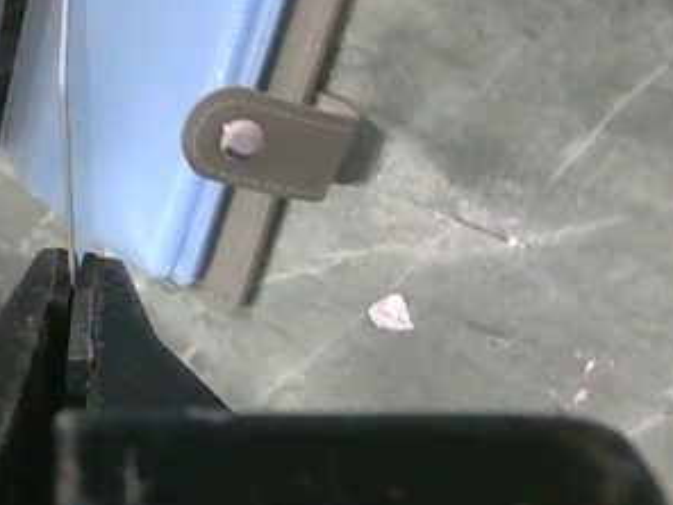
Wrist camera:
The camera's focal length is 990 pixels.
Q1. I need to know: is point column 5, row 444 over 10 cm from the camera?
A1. No

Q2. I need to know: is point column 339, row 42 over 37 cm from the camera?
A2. No

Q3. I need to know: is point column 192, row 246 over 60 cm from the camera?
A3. No

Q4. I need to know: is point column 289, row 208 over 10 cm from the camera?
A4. Yes

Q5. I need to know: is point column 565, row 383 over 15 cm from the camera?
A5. Yes

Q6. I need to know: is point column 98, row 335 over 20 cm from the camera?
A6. No

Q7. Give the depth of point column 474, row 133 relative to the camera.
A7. 22.0 cm

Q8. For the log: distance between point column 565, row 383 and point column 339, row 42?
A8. 8.8 cm

